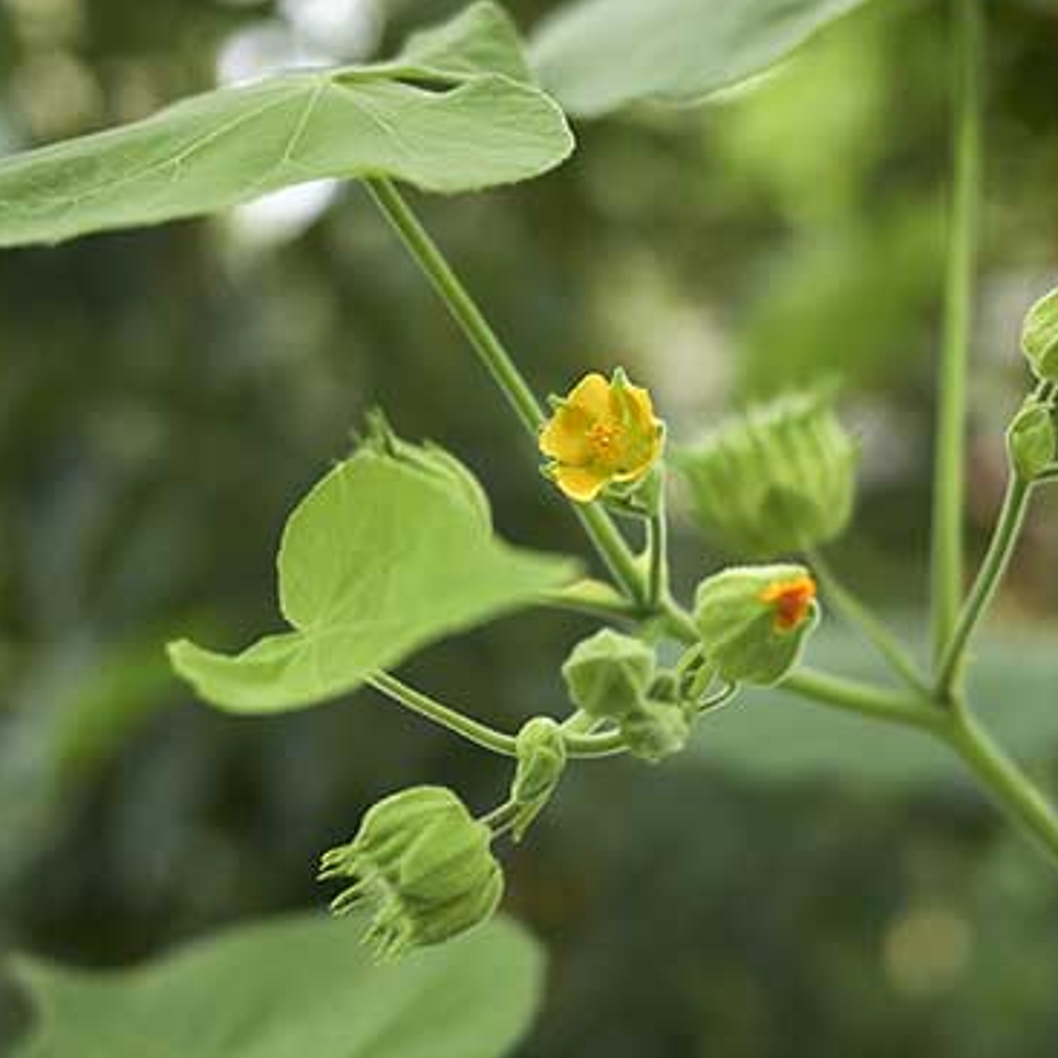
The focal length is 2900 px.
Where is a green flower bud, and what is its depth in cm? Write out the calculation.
Pixel: (416, 872)
Edges: (332, 903), (491, 840)
Span in the image = sqrt((491 - 332)**2 + (903 - 840)**2) = 171 px
Real span ~ 2.0 cm
Depth = focal length * real span / span in the image = 2900 * 2.0 / 171 = 33.9 cm
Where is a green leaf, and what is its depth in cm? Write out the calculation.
Pixel: (370, 586)
Edges: (194, 687), (485, 520)
Span in the image = sqrt((485 - 194)**2 + (687 - 520)**2) = 336 px
Real span ~ 3.5 cm
Depth = focal length * real span / span in the image = 2900 * 3.5 / 336 = 30.2 cm
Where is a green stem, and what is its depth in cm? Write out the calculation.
Pixel: (500, 370)
Edges: (376, 177), (641, 598)
Span in the image = sqrt((641 - 376)**2 + (598 - 177)**2) = 497 px
Real span ~ 6.1 cm
Depth = focal length * real span / span in the image = 2900 * 6.1 / 497 = 35.6 cm
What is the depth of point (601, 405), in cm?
33.2
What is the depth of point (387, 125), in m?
0.344
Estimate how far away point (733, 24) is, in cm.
42.4
